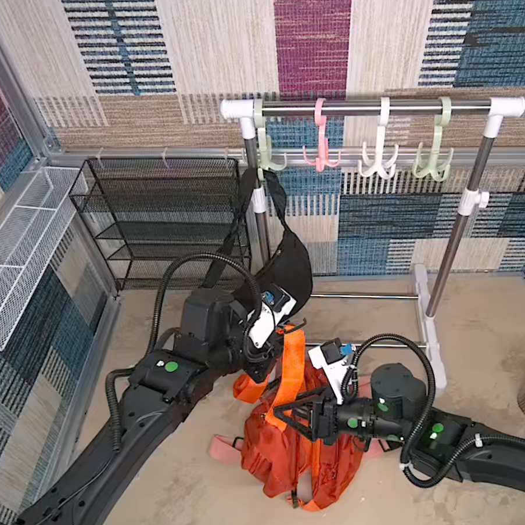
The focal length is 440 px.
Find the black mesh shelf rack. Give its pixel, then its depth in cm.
(137, 215), 110.5 cm
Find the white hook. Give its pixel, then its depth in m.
(388, 165), 0.779 m
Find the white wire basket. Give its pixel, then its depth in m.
(41, 204), 0.907 m
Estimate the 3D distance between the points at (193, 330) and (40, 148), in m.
0.659
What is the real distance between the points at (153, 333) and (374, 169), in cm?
45.9
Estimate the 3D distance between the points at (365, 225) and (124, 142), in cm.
59.3
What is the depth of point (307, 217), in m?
1.117
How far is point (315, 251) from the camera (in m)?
1.199
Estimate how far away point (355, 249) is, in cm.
119.9
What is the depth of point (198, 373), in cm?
54.2
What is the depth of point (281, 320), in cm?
66.3
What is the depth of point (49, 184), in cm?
94.0
